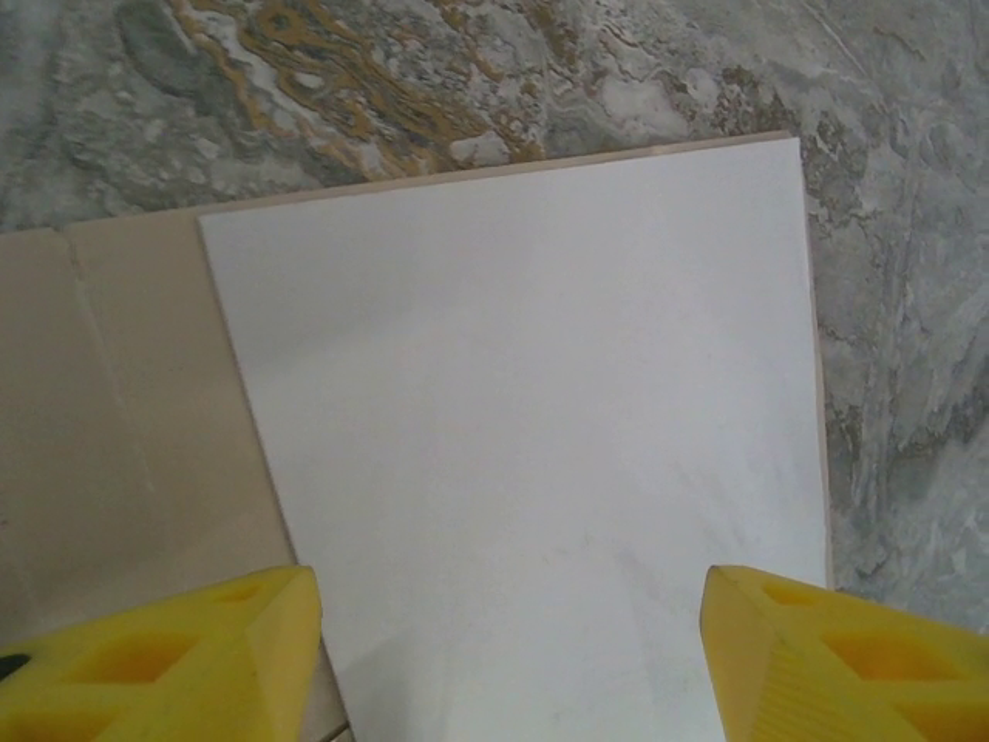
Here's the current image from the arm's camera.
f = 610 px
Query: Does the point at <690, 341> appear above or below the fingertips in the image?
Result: above
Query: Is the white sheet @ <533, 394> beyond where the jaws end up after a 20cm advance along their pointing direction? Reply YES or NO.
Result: NO
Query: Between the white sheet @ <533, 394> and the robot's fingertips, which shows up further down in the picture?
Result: the robot's fingertips
